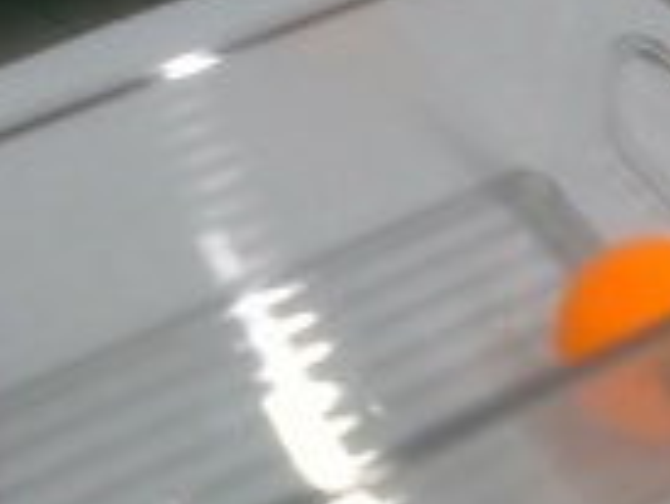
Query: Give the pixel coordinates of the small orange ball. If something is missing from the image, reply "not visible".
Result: (x=657, y=335)
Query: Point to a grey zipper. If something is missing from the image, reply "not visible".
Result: not visible
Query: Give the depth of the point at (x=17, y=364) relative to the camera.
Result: 240mm
